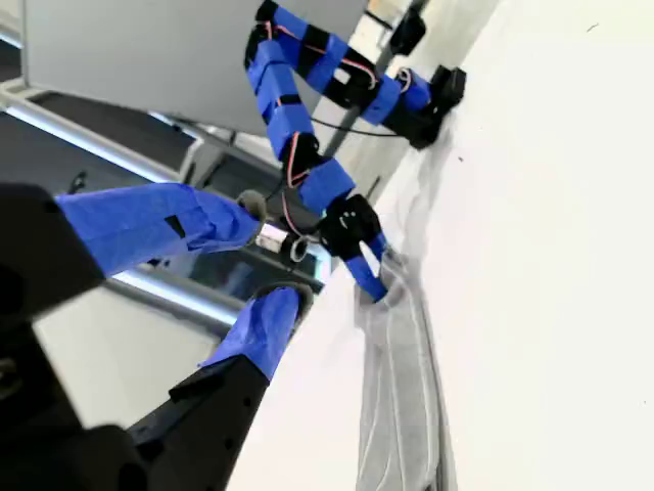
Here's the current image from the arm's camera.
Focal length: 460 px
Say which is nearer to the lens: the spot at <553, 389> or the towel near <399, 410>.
the spot at <553, 389>
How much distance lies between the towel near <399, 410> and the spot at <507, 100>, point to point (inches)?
approx. 11.8 inches
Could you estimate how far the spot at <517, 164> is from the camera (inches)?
approx. 14.7 inches
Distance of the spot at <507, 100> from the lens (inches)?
approx. 17.4 inches
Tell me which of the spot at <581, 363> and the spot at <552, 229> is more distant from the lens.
the spot at <552, 229>
